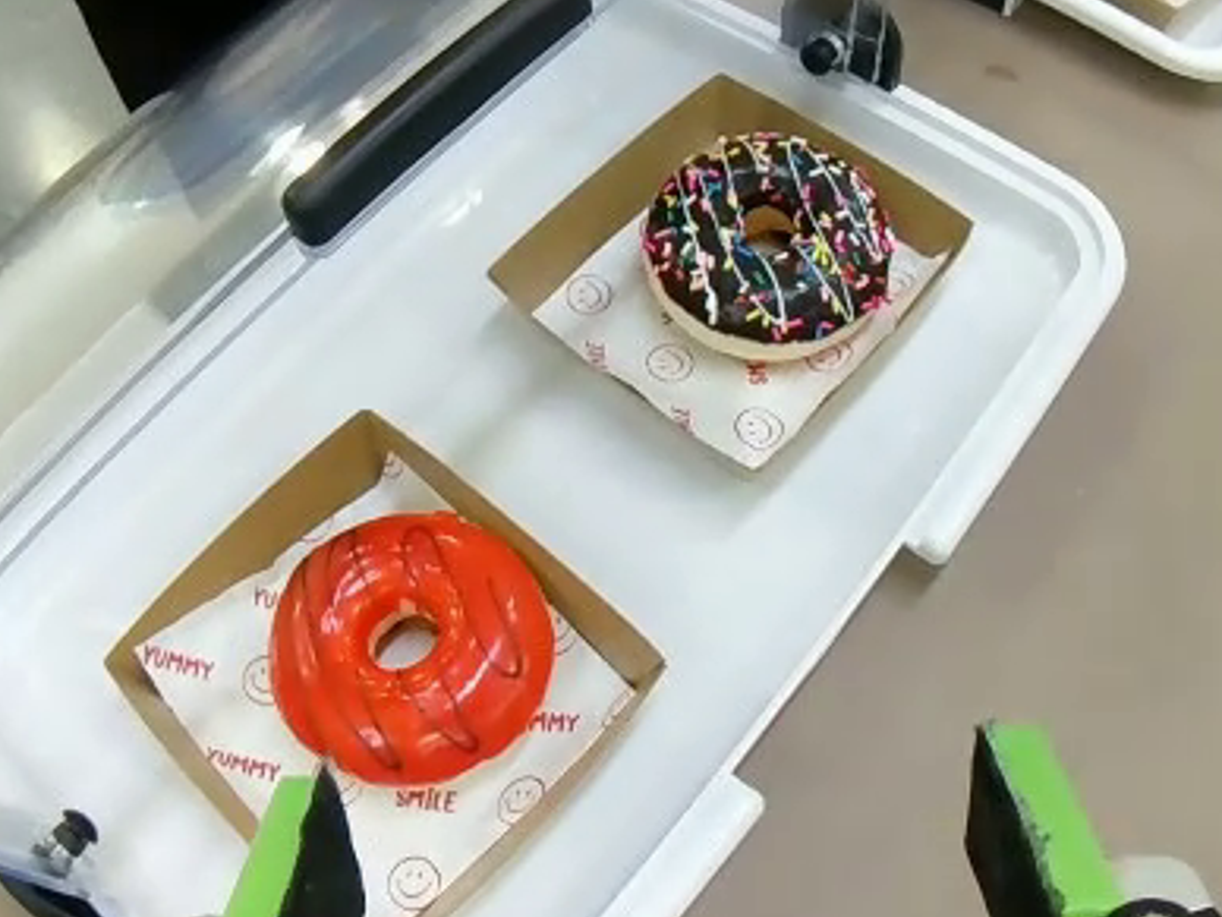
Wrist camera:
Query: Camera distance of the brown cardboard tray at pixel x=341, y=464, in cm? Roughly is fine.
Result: 40 cm.
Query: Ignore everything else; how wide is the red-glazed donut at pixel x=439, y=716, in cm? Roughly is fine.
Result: 9 cm.
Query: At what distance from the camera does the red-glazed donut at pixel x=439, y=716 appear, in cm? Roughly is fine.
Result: 34 cm.
